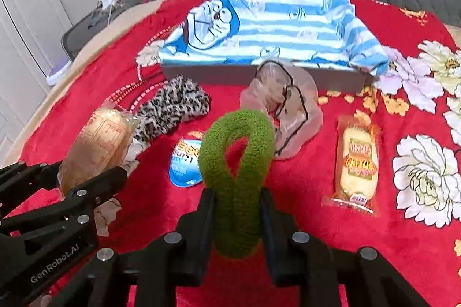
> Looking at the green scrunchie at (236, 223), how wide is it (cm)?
Approximately 3.4 centimeters.
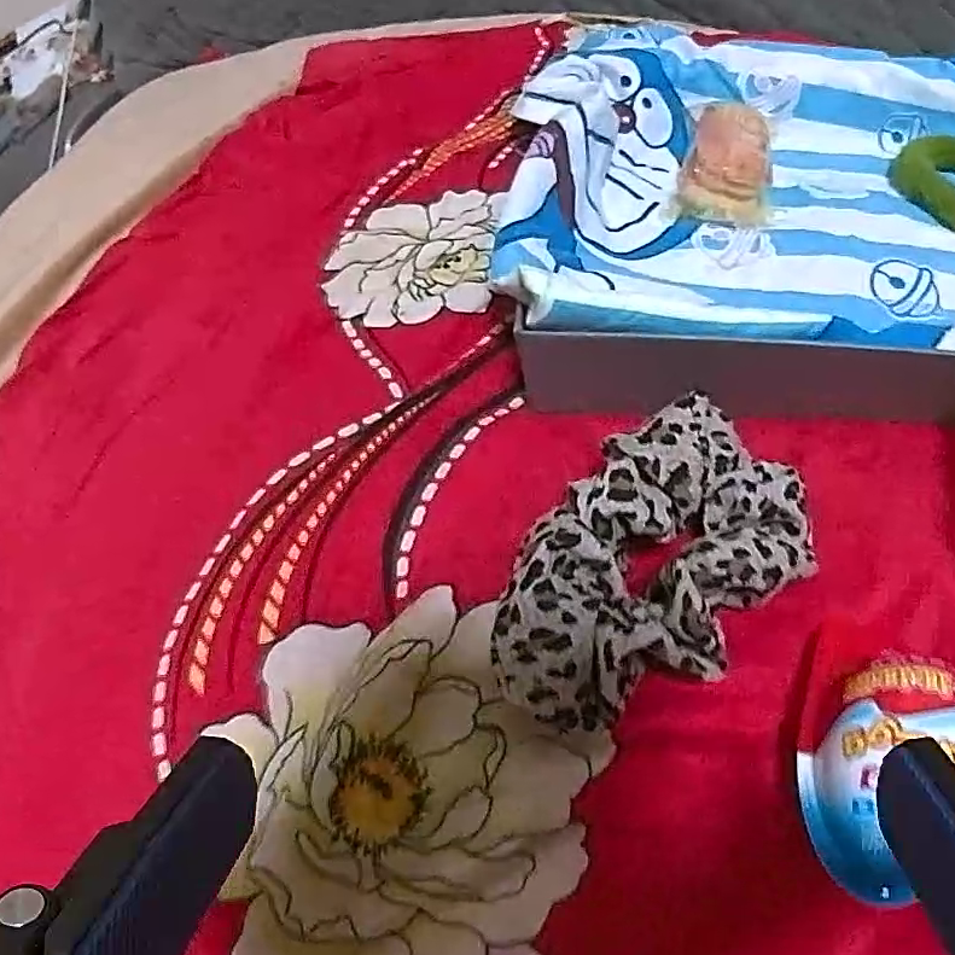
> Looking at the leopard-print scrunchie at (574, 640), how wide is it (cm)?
Approximately 5.9 centimeters.
